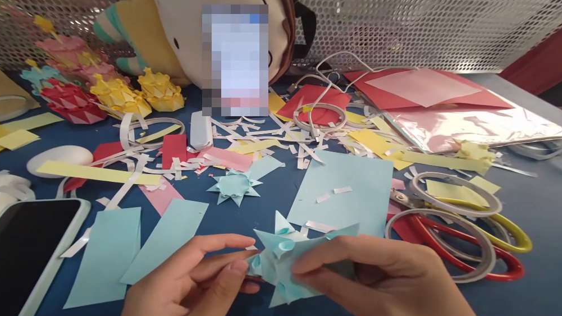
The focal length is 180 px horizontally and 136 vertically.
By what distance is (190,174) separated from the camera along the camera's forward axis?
0.731ft

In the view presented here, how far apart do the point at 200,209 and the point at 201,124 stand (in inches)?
6.61

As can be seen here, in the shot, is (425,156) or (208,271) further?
(425,156)

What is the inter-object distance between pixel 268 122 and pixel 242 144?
0.080 metres

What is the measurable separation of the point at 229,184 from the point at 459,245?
0.885 ft

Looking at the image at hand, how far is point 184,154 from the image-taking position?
0.799 feet

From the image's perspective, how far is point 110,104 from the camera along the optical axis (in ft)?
0.833

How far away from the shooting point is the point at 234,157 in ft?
0.803

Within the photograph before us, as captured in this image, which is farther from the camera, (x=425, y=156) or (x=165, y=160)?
(x=425, y=156)

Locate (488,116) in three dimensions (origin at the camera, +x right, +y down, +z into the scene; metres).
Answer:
(0.375, -0.095, 0.362)

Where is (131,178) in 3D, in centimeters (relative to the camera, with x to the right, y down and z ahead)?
(-18.3, 3.4, 20.1)

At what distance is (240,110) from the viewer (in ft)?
0.941

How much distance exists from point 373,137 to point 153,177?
0.337 m

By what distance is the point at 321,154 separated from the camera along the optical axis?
270 millimetres

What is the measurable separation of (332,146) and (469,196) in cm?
19.5

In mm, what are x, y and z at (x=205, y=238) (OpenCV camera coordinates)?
(-50, 70, 106)

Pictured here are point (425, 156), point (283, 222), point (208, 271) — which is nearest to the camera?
point (208, 271)

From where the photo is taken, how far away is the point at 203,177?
8.74 inches

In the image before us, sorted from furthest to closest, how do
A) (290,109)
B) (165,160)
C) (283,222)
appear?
(290,109), (165,160), (283,222)

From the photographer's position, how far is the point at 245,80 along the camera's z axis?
0.298m

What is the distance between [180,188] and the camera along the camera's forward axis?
20.7 cm

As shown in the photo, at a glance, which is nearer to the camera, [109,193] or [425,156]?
[109,193]

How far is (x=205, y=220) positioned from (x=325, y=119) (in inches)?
11.12
